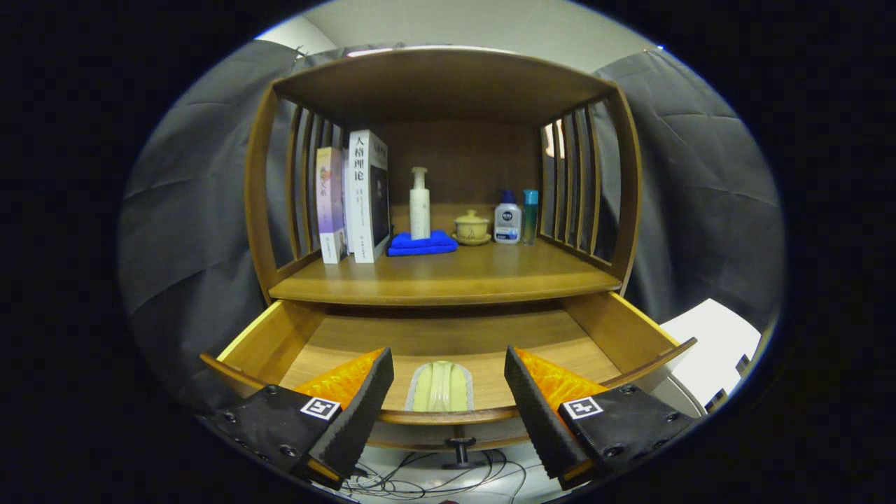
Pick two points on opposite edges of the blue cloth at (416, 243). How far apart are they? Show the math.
Actual size: about 12.1 cm
Endpoints: (390, 246), (453, 240)
Size in pixels = sqrt((453 - 390)^2 + (246 - 240)^2) = 63 px
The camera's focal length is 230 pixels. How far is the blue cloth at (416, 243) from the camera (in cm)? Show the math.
Depth = focal length * actual size / size in pixels = 230 * 12.1 / 63 = 44.2 cm
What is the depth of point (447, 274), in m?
0.333
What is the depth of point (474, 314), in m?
0.413
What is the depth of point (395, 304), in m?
0.257
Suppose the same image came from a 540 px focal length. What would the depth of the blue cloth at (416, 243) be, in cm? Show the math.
Depth = focal length * actual size / size in pixels = 540 * 12.1 / 63 = 103.7 cm
